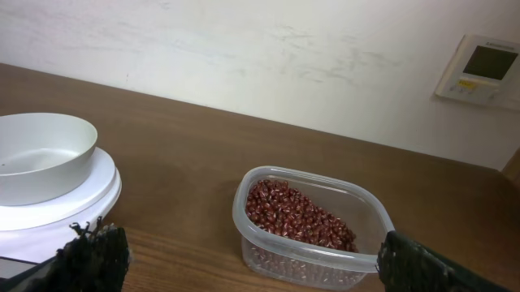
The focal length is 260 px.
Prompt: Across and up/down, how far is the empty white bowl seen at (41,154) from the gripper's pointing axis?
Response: The gripper should go 10.1 inches to the left and 2.6 inches down.

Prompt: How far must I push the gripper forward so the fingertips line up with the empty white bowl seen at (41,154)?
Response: About 7.9 inches along the axis.

